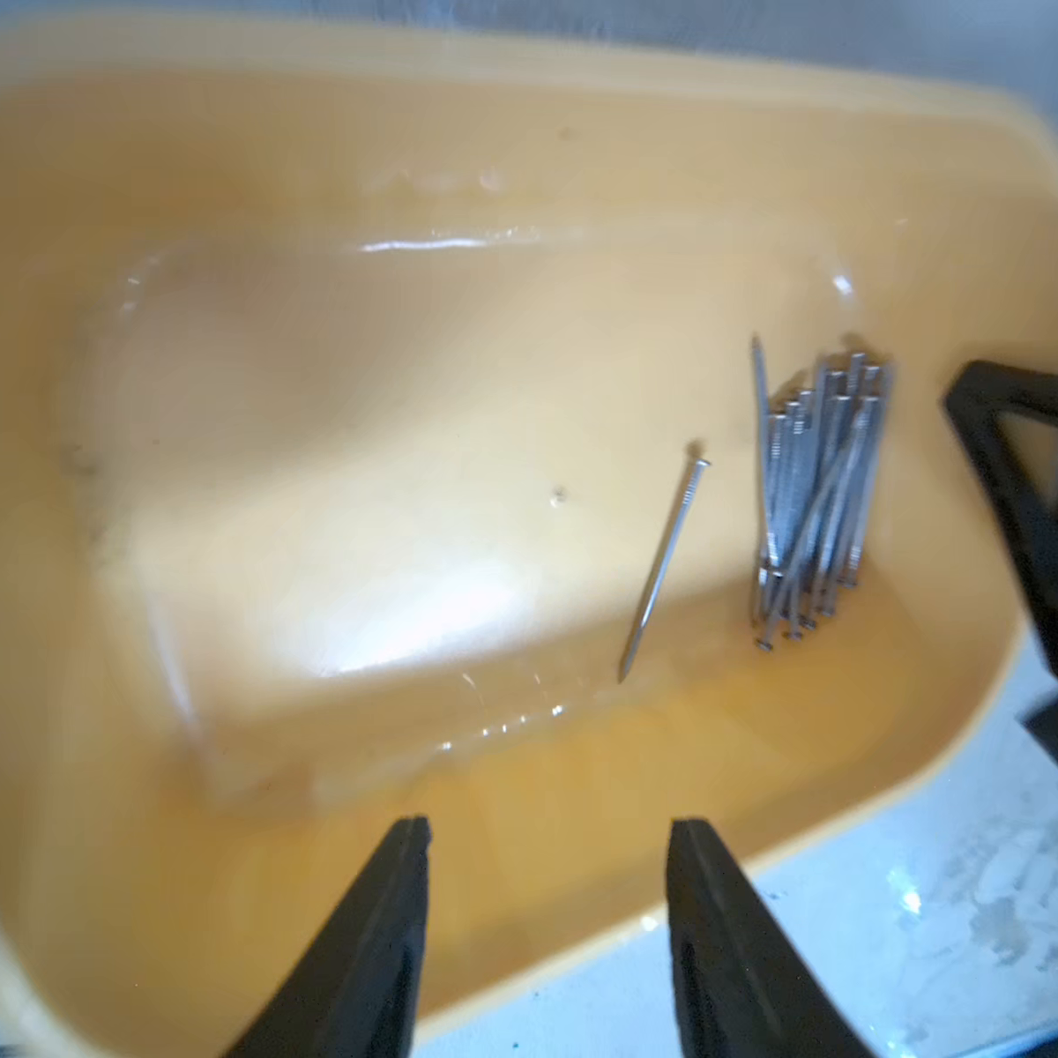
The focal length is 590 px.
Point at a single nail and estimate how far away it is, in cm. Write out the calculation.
Pixel: (662, 569)
Endpoints: (618, 675), (702, 458)
Size in pixels = √((702 − 618)² + (675 − 458)²) = 233 px
Actual size ≈ 7.6 cm
Depth = focal length × actual size / size in pixels = 590 × 7.6 / 233 = 19.2 cm
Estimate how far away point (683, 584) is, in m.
0.208
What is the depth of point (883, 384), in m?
0.196
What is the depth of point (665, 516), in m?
0.199
